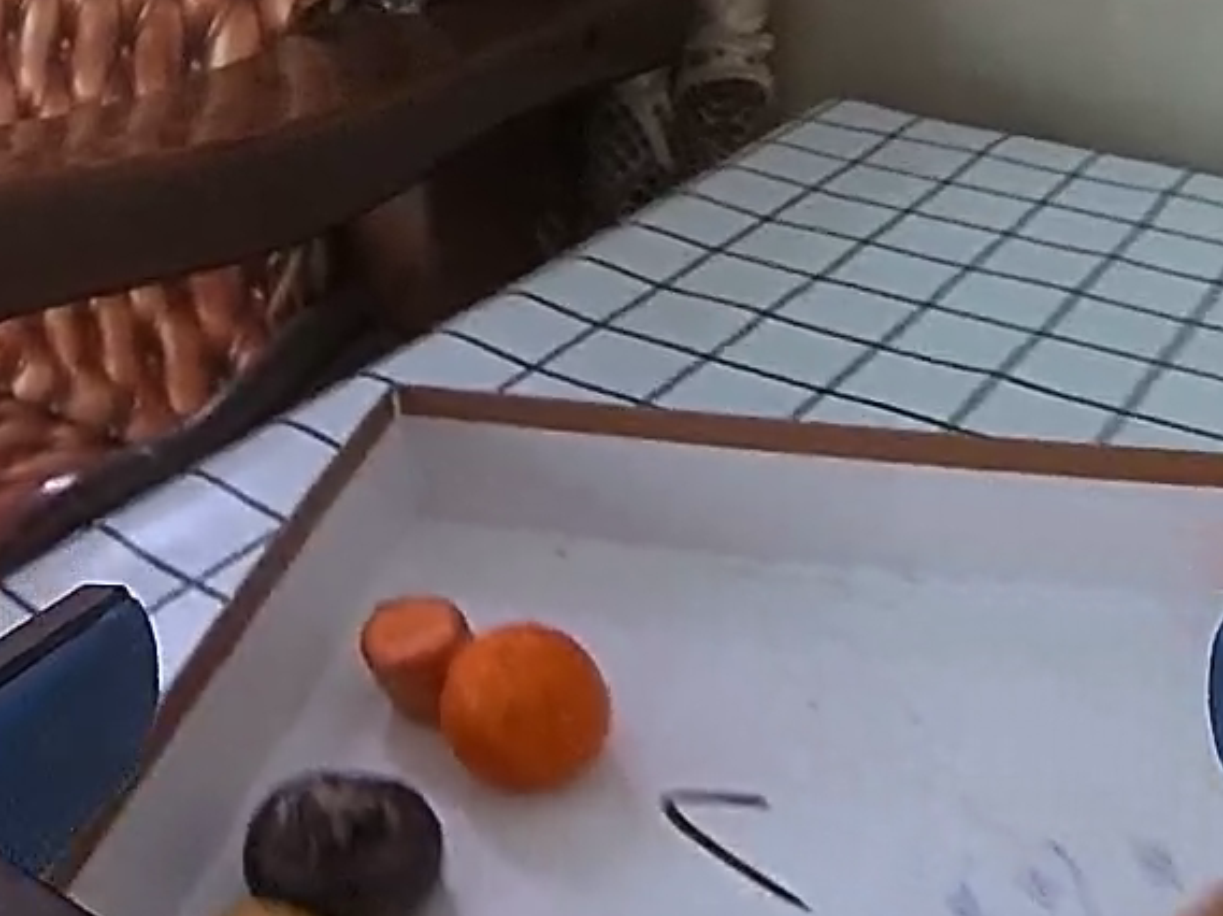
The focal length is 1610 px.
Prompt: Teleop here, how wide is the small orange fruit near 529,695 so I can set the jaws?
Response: 3.8cm

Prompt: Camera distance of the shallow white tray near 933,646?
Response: 40.8cm

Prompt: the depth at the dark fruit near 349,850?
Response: 30.7cm

